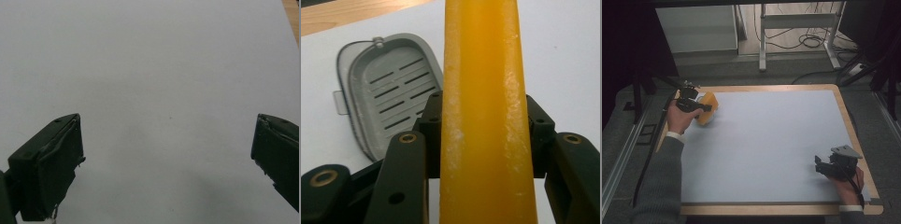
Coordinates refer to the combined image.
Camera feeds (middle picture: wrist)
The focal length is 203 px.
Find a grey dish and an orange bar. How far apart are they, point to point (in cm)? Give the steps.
Grey dish: pixel (383, 88), depth ≈ 19.0 cm
Orange bar: pixel (484, 116), depth ≈ 7.5 cm
Difference in the image plane ≈ 8.7 cm
Depth difference = 19.0 − 7.5 = 11.5 cm
Straight-line distance = √(difference in the image plane² + depth difference²) = √(8.7² + 11.5²) = 14.4 cm
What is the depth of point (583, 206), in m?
0.053
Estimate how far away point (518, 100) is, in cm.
7.7
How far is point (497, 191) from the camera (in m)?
0.068
